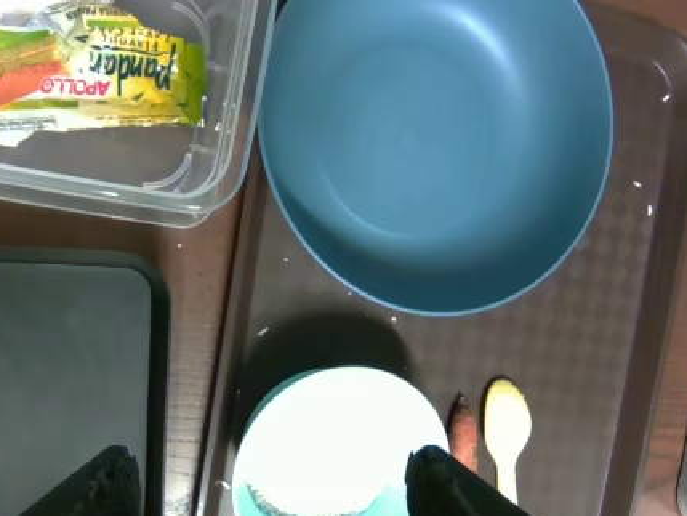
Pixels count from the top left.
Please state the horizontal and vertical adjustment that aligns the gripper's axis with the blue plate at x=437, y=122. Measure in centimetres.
right: 10.2 and up: 2.4
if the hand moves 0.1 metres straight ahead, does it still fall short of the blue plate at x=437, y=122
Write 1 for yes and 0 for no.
1
